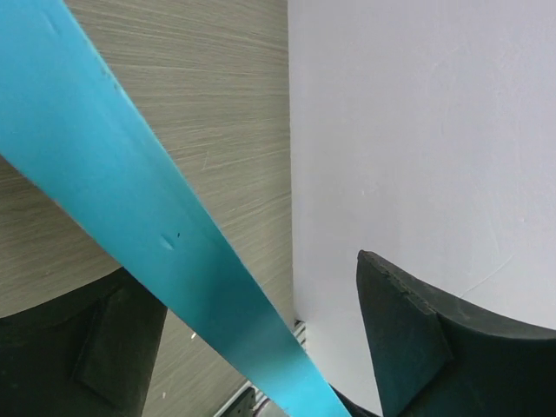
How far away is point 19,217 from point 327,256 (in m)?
0.550

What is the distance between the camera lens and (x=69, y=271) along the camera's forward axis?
0.355 m

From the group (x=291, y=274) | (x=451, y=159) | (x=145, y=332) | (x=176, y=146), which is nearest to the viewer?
(x=145, y=332)

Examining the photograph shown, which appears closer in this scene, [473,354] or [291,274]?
[473,354]

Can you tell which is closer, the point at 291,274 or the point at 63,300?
the point at 63,300

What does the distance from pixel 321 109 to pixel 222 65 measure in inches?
9.06

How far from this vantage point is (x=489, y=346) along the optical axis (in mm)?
61

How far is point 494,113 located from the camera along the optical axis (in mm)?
557

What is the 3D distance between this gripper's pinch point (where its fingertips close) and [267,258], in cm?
53.2

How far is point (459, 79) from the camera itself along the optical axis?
1.868 feet

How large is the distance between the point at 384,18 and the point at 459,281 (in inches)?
17.67

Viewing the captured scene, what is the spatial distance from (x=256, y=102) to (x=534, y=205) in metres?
0.447

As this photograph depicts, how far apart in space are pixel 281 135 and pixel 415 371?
607 millimetres

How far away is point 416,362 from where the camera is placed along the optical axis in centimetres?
9.0

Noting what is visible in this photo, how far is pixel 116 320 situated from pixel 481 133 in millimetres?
608

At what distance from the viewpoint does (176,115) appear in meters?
0.453

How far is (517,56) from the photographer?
0.527m

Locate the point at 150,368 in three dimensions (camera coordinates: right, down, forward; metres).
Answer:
(-0.043, 0.054, 0.124)

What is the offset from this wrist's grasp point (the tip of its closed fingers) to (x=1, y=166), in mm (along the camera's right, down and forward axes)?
(-218, -53, 146)

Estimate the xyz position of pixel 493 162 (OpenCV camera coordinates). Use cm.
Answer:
(32.7, -6.9, 57.2)

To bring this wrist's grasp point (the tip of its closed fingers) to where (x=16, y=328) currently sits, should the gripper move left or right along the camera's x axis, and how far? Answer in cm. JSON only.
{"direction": "left", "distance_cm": 4.3}

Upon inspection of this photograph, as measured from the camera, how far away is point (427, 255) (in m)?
0.654

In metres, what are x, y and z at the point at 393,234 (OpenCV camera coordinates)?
(0.207, 0.046, 0.675)

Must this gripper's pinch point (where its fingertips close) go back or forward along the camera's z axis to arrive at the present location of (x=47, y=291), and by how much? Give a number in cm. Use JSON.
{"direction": "forward", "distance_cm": 18.9}

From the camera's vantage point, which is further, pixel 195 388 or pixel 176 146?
pixel 195 388

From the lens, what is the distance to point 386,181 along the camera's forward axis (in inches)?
25.98

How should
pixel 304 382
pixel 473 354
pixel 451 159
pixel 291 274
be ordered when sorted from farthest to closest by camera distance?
pixel 291 274, pixel 451 159, pixel 304 382, pixel 473 354
